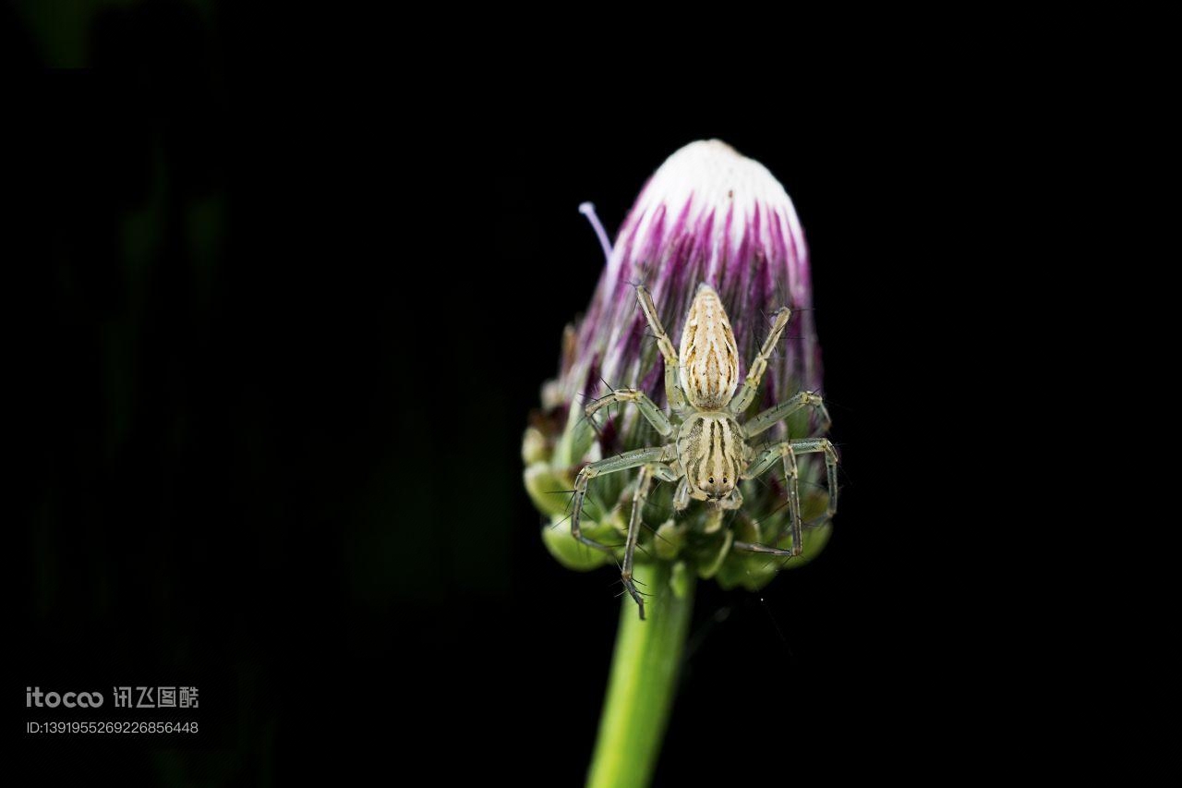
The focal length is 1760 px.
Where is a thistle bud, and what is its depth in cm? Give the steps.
Position in the image: (619, 349)
Edges: (650, 559), (725, 147)
Size in pixels = √((725 − 650)² + (559 − 147)²) = 419 px
Real size ≈ 1.6 cm
Distance = focal length × real size ÷ size in pixels = 1760 × 1.6 ÷ 419 = 6.7 cm
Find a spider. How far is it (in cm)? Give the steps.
Position in the image: (705, 428)
Edges: (642, 619), (781, 309)
Size in pixels = √((781 − 642)² + (619 − 309)²) = 340 px
Real size ≈ 1.2 cm
Distance = focal length × real size ÷ size in pixels = 1760 × 1.2 ÷ 340 = 6.2 cm
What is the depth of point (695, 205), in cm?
6.5
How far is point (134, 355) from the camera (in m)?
0.072
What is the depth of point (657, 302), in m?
0.065
